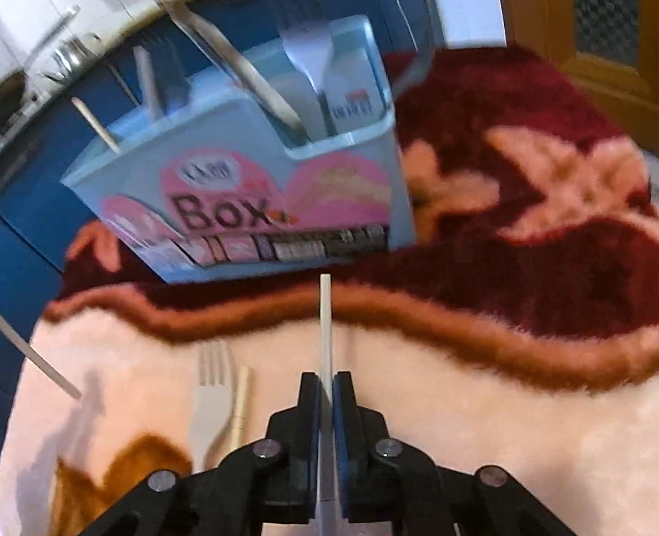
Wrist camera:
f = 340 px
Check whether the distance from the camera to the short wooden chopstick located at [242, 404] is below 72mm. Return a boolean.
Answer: False
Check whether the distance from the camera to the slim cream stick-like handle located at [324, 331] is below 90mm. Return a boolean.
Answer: False
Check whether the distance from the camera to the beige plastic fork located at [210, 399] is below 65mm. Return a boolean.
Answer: False
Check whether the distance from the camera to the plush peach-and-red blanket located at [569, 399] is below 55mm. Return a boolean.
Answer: False
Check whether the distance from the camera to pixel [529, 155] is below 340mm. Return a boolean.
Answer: True
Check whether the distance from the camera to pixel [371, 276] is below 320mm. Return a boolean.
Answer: True
